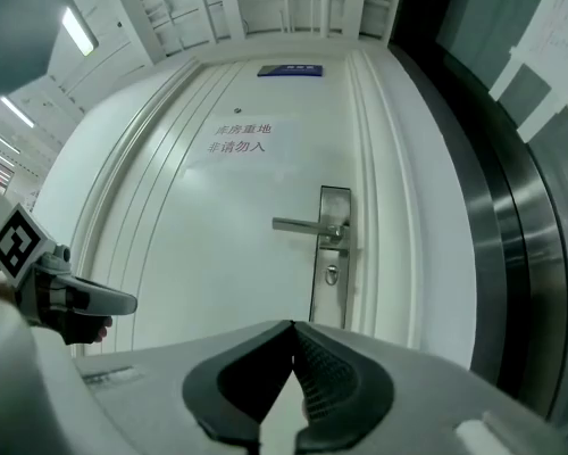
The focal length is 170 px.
Prompt: Depth estimate for the handle at 302,224, please. (in inches)
Response: 11.8

Prompt: Looking at this photo, what's the depth of the keyhole at 330,273 in inches?
Response: 12.7

Prompt: which one is more distant the plate at 332,246 or the spot at pixel 236,138
Response: spot at pixel 236,138

Prompt: farther from camera: the spot at pixel 207,100 than the spot at pixel 306,282? Write 1 for yes and 0 for no.
Response: 1

Prompt: Tell me if the spot at pixel 370,286 is farther away than the spot at pixel 368,126. Write 1 for yes and 0 for no.
Response: 0

Prompt: I want the depth gap: how far behind the spot at pixel 295,319 is the spot at pixel 256,149 in inches?
Response: 6.0

Prompt: Please compute the straight-line distance between the handle at 302,224 and the plate at 332,246. (in inches)
Response: 3.5

